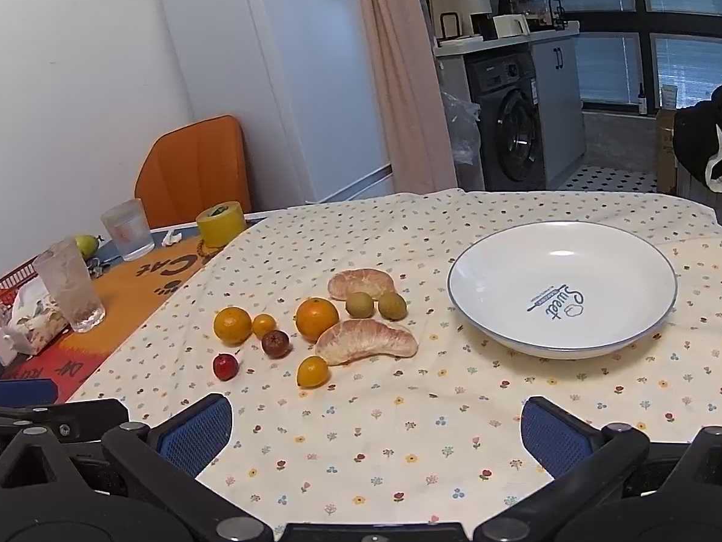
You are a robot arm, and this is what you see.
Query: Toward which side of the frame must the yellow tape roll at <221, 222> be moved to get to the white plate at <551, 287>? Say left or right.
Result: right
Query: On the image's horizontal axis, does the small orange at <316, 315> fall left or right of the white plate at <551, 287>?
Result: left
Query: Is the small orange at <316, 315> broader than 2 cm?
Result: yes
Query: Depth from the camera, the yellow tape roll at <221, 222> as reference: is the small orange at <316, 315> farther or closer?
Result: closer
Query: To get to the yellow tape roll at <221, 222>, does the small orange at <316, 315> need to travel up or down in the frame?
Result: up
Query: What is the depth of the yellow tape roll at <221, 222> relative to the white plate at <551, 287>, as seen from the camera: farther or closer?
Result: farther
